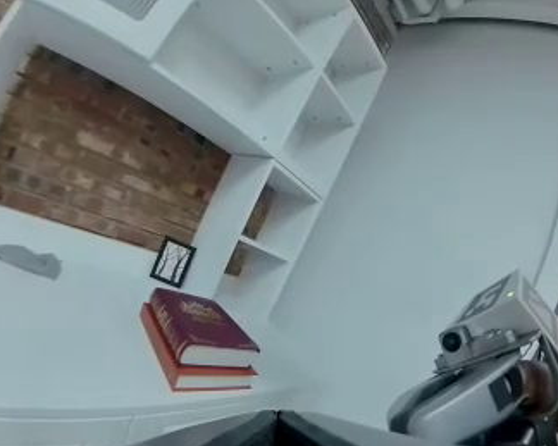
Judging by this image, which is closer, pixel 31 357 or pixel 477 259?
pixel 31 357

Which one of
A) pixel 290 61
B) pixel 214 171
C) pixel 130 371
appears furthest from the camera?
pixel 214 171

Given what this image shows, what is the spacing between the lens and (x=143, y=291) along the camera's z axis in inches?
26.32

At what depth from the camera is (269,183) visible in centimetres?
105.3

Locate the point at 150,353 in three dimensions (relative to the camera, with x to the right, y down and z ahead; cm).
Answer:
(-23.8, 23.1, 40.3)

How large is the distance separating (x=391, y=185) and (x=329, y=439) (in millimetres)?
1270

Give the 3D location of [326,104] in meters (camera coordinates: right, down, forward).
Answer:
(0.174, -0.447, 0.968)

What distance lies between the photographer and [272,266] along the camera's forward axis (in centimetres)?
99.2

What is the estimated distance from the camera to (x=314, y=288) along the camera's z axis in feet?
4.06

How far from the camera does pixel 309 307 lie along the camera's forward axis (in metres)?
1.21

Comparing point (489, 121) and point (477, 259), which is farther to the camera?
point (489, 121)

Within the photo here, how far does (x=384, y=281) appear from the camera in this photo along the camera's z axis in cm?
104.0

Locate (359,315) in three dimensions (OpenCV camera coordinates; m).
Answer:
(0.351, 0.391, 1.046)

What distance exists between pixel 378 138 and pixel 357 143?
11.5 cm

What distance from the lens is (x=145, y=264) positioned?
80.9 centimetres

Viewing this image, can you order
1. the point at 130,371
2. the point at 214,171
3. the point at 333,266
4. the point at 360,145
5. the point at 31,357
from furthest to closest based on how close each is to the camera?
the point at 360,145 → the point at 333,266 → the point at 214,171 → the point at 130,371 → the point at 31,357

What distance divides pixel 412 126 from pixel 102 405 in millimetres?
1533

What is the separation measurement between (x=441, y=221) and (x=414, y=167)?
29.8 cm

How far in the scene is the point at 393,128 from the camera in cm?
131.3

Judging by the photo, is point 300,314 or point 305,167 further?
point 300,314

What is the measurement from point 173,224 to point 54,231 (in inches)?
16.12

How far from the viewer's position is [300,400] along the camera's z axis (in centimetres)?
55.7

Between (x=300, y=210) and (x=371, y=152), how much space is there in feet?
1.99
